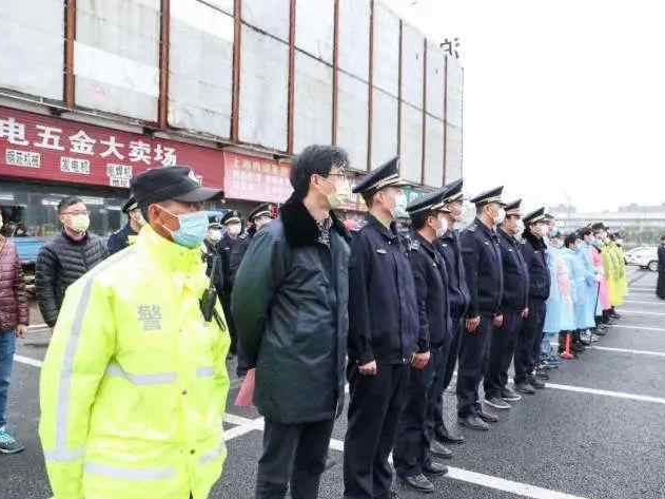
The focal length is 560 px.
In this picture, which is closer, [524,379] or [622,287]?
[524,379]

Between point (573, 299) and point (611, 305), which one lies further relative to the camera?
point (611, 305)

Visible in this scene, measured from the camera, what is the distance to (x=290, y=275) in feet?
8.91

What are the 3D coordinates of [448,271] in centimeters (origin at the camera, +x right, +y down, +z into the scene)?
(95, 18, 452)

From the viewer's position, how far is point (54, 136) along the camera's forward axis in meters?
12.9

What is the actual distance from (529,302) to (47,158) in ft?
36.3

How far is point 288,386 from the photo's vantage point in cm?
266

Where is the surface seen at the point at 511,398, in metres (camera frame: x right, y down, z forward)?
(1.92, 1.59, 5.90)

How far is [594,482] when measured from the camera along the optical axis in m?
3.87

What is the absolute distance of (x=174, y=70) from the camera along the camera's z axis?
589 inches

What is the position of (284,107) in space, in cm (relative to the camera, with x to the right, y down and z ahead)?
(-159, -470, 1849)

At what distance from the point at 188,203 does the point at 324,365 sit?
1.04 meters

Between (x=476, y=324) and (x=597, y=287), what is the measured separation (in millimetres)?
5046

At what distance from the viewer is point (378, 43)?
2302cm

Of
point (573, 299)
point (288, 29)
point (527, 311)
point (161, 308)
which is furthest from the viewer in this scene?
point (288, 29)

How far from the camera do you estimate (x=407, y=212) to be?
4234mm

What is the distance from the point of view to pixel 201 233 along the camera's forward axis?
7.37 ft

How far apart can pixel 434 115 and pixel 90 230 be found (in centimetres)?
1854

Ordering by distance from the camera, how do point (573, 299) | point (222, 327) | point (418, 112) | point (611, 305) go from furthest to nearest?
1. point (418, 112)
2. point (611, 305)
3. point (573, 299)
4. point (222, 327)

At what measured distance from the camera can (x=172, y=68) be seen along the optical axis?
1489cm

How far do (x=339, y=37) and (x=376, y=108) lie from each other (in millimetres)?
3405

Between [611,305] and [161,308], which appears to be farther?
[611,305]

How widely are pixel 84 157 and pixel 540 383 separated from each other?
1158cm
